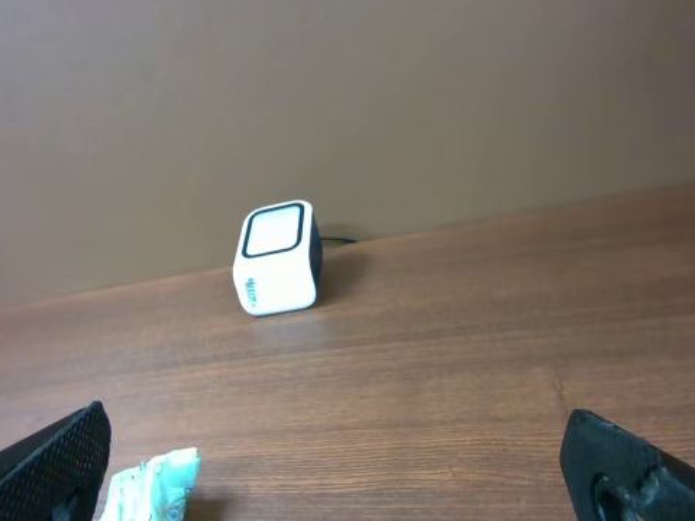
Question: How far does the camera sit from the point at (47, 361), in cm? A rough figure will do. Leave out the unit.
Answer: 56

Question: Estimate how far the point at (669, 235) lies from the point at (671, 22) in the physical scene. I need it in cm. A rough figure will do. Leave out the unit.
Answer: 22

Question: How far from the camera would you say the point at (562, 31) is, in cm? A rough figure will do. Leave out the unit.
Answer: 50

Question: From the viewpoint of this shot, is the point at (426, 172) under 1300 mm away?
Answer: Yes

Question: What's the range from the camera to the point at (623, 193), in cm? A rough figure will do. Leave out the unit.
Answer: 57

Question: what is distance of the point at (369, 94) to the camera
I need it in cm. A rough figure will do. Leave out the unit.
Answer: 55

